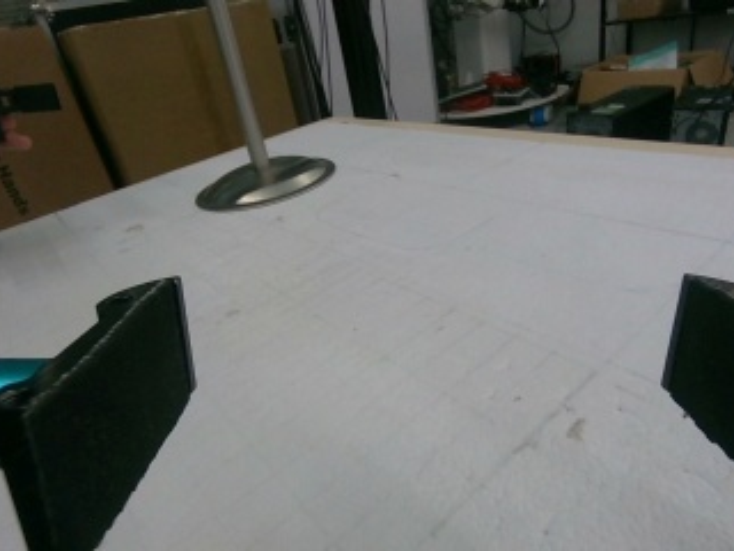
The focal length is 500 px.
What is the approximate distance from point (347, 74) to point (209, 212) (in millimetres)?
1202

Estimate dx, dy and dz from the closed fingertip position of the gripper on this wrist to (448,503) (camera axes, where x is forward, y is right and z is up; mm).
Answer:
(49, 16, -68)

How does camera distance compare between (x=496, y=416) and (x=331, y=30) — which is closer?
(x=496, y=416)

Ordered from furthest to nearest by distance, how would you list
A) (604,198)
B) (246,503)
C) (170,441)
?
1. (604,198)
2. (170,441)
3. (246,503)

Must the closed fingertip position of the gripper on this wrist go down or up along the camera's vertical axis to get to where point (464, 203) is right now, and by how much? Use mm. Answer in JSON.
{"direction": "up", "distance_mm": 61}

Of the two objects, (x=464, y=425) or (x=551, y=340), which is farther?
(x=551, y=340)

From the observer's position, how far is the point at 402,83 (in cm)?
246.8

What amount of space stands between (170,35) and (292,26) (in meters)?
0.534

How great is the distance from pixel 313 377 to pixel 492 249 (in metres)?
0.142

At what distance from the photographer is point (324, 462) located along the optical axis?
18.6 centimetres

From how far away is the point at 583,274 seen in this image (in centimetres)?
26.4

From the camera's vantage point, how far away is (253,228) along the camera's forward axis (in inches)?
16.38

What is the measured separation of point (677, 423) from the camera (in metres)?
0.171

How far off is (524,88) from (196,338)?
303.3 cm

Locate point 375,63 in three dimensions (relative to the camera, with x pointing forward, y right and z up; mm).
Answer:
(1512, 25, 645)

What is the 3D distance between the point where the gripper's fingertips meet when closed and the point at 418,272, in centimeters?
18.8

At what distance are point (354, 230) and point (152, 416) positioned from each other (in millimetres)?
300

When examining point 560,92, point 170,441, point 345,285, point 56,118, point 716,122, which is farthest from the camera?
point 560,92

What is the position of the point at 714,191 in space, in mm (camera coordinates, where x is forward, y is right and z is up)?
(319, 226, 54)

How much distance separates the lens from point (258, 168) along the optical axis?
0.522 meters

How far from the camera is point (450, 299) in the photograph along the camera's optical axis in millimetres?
266

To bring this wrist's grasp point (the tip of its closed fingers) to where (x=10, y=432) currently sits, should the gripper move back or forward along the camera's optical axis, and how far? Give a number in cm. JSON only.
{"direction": "back", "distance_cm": 5.9}

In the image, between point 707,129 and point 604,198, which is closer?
point 604,198

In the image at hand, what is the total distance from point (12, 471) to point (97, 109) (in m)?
1.963

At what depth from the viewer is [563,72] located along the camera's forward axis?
318.5 cm

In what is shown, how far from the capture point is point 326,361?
23.9 cm

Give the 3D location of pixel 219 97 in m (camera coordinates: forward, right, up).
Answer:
(1.935, -0.572, 0.690)
